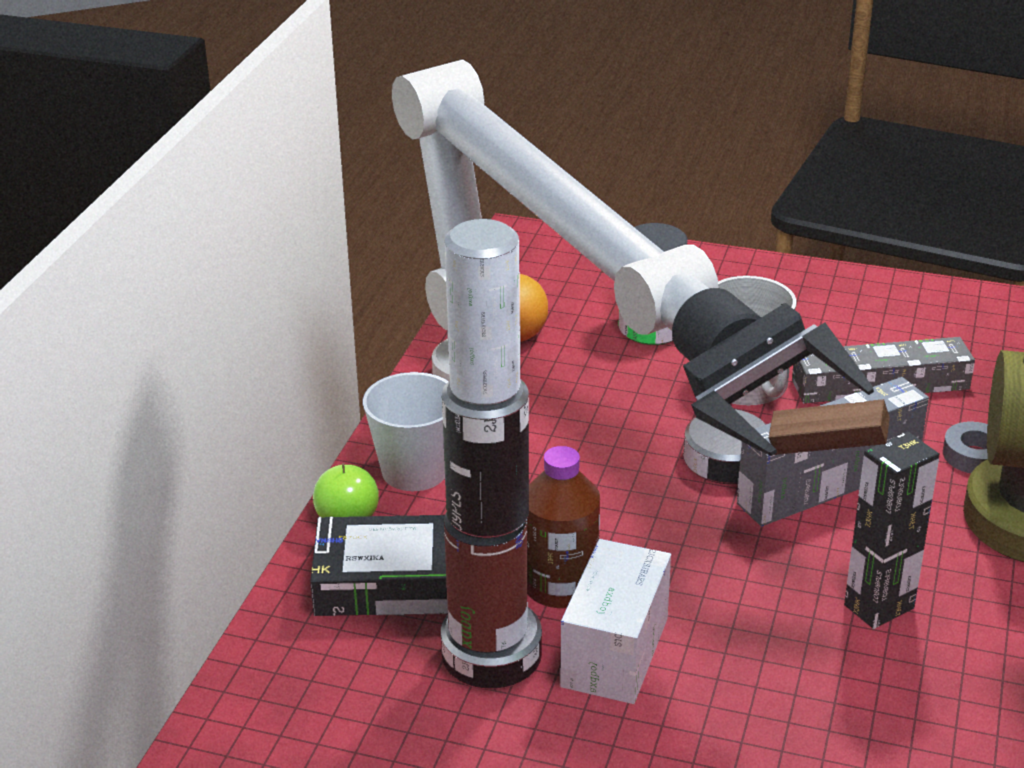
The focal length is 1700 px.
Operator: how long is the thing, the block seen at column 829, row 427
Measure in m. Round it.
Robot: 0.1 metres.
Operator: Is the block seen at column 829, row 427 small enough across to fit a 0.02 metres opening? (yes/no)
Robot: No.
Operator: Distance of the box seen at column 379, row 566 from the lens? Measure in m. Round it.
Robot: 1.5 metres.
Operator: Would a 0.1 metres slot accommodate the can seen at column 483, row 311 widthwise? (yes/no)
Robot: Yes.
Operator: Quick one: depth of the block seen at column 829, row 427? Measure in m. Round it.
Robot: 1.3 metres.
